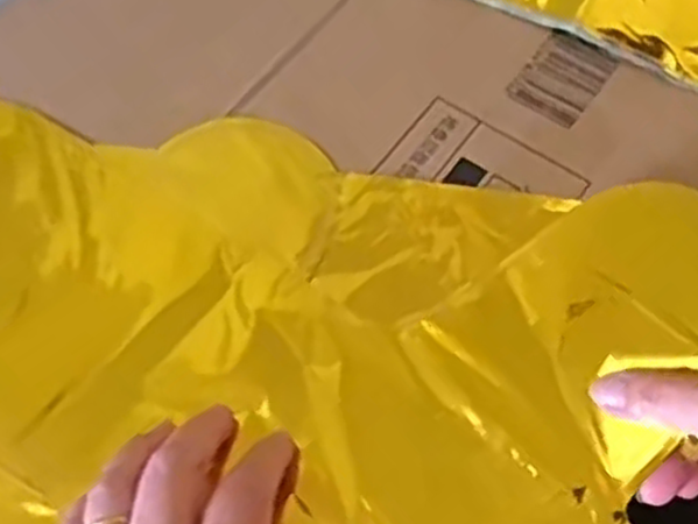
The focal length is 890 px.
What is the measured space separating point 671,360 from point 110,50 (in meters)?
0.32

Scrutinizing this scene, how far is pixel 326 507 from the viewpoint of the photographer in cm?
35.9

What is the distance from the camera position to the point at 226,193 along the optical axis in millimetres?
430

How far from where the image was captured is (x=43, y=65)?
48.4 cm

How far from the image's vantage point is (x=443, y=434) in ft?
1.20

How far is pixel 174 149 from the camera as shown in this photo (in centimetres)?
44.3

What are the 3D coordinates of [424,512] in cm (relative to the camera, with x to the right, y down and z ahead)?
(3.1, 10.1, 35.4)

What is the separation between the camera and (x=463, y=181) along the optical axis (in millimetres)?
431

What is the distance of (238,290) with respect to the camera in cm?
40.4

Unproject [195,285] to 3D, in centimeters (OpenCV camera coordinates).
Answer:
(-6.5, 1.2, 41.0)

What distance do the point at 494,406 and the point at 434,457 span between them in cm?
3.3

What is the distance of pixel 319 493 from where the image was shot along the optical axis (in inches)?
14.25

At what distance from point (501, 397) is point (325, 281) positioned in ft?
0.31

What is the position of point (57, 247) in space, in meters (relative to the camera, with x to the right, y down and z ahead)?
(-0.127, -0.005, 0.428)

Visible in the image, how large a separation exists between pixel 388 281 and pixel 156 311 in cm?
10.1

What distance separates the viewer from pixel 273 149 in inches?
17.38

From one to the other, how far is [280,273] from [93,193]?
0.322 feet
